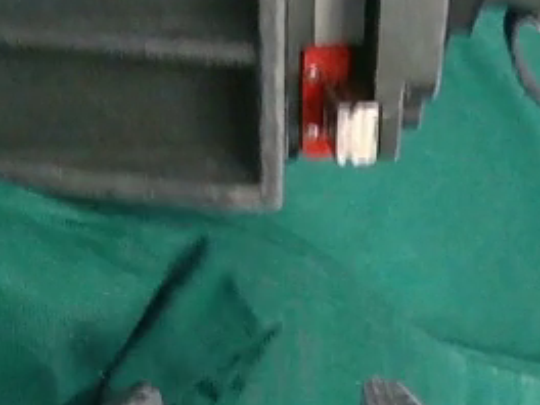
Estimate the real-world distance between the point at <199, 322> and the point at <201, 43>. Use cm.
6.6 centimetres.
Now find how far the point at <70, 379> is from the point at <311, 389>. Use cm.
8.0 centimetres.
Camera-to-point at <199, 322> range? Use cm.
16.4 centimetres.
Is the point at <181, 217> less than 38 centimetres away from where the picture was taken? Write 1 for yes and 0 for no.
1
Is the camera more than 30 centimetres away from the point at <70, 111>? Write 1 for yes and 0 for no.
0
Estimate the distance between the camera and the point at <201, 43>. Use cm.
11.8 centimetres.
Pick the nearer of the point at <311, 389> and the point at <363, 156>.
The point at <363, 156>.
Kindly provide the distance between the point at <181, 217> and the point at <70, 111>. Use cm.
4.4 centimetres.
